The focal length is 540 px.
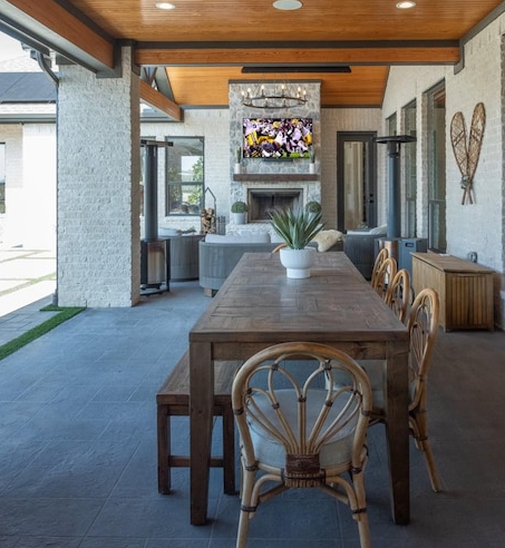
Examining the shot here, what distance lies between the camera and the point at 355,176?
10919mm

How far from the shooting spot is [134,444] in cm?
279

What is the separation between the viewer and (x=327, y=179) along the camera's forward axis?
423 inches

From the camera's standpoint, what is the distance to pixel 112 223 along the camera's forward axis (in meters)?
6.02

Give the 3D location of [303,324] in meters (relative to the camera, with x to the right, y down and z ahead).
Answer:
(0.20, 0.19, 2.06)

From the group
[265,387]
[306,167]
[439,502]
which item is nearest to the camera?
[439,502]

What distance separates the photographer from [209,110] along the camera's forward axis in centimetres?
1090

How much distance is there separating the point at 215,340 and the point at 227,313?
299 millimetres

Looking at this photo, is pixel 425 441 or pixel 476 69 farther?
pixel 476 69

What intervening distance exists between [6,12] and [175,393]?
3.38 m

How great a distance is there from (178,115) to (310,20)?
610cm

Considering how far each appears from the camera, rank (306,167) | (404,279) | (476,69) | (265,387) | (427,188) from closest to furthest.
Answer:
(404,279) < (265,387) < (476,69) < (427,188) < (306,167)

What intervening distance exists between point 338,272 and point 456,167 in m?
3.26

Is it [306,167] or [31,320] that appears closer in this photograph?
[31,320]

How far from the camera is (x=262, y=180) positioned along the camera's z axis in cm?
997

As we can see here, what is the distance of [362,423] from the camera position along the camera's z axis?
1722mm

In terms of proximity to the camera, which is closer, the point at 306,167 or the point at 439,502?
the point at 439,502

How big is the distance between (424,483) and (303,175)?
7969 mm

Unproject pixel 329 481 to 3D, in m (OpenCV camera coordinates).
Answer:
(0.25, 0.67, 1.79)

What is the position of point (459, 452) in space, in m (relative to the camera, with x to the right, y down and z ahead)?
(1.01, 0.86, 2.62)

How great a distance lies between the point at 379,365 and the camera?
8.33 ft

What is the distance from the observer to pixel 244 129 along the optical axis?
986cm

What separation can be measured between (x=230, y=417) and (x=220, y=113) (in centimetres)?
950
